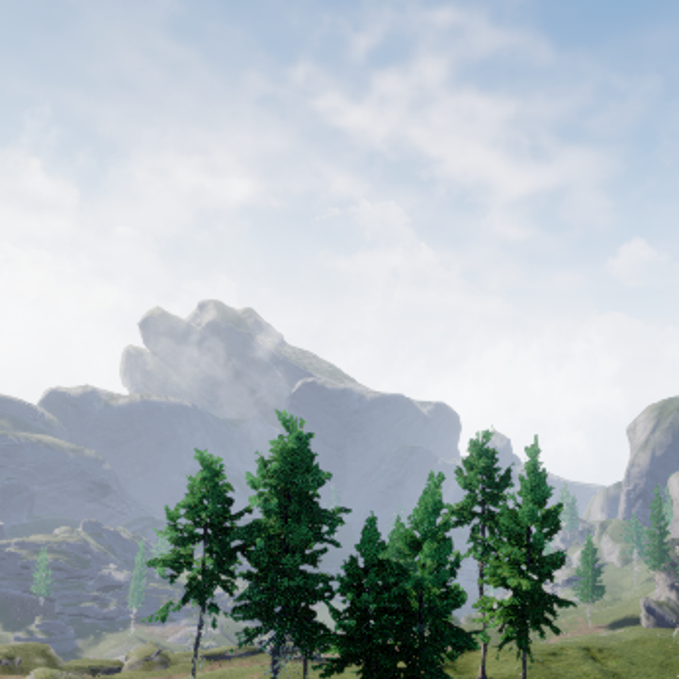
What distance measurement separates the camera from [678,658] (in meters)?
36.5

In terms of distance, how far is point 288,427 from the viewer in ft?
95.0

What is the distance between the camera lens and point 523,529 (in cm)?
2834

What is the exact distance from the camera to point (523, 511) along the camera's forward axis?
28491 mm

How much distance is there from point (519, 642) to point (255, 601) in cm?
1224

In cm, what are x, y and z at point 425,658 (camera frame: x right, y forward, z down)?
(344, 2324, 1254)

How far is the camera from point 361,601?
23880 mm

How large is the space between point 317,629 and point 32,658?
42.1 m

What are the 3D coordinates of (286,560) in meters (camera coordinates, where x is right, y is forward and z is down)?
(-2.13, 26.59, 9.69)

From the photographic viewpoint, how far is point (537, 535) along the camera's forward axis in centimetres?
2776

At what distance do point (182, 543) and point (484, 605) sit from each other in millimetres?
15640

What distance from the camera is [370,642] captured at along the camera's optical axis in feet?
75.8

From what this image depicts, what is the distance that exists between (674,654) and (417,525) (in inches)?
1013

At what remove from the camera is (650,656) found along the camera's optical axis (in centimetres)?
3690

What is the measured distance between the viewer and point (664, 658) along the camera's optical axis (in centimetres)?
3655

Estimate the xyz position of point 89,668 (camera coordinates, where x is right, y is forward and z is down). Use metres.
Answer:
(-22.59, 57.68, 30.55)
